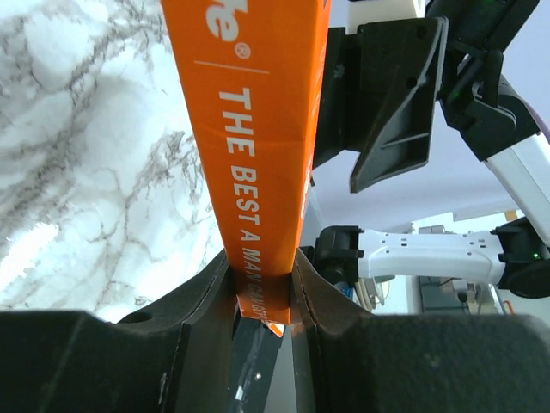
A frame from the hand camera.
The distance between the camera and the pack located at (x=259, y=129) comes out to 6.8 cm.
The distance from the camera to the point at (x=461, y=54) is 30.8 cm.
Out of the point at (x=354, y=209) and the point at (x=535, y=135), closest to the camera is the point at (x=535, y=135).
Of the point at (x=138, y=122) and the point at (x=44, y=243), the camera is closer to the point at (x=44, y=243).
From the lens, the point at (x=143, y=20) is about 36.9 cm away.
The range from the camera to the point at (x=332, y=319) is 7.2 cm.
A straight line from the pack located at (x=259, y=129) to the point at (x=461, y=54) would be 32.3 cm long.
From the point at (x=332, y=319) to the point at (x=44, y=243) it is 24.5 cm.
